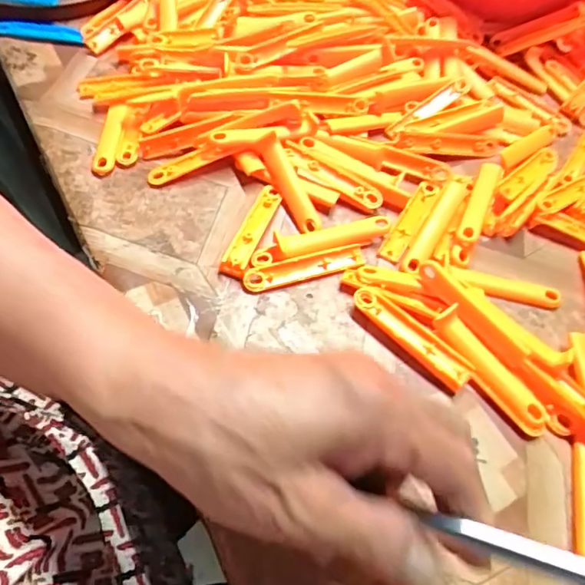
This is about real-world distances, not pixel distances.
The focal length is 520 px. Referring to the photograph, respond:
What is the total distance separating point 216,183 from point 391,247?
4.89 inches

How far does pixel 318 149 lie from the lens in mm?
359

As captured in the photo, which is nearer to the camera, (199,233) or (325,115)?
(199,233)

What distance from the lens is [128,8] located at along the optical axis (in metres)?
0.42

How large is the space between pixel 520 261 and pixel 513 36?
242 mm

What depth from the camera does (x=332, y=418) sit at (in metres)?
0.17

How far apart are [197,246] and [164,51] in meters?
0.16

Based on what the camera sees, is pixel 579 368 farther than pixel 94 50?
No

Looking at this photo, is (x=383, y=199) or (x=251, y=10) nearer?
(x=383, y=199)

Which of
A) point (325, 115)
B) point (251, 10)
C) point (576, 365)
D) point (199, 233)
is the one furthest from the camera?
point (251, 10)

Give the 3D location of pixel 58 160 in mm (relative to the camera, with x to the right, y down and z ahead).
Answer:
(-157, -88, 346)

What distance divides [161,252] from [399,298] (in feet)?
0.48

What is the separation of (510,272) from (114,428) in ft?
0.85

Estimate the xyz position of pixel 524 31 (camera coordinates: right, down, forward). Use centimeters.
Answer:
(20.3, -22.9, 45.1)

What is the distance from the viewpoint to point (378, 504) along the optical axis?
7.01 inches

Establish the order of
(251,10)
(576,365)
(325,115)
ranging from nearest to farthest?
(576,365), (325,115), (251,10)

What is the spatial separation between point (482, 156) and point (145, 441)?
1.061 ft

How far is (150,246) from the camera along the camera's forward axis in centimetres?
31.8

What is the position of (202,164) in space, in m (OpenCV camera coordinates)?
(-0.060, -0.086, 0.346)

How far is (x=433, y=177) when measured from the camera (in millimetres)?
362

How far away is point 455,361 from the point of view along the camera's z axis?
0.28 metres

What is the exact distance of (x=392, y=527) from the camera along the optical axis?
17.7 cm

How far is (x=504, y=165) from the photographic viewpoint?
1.201ft
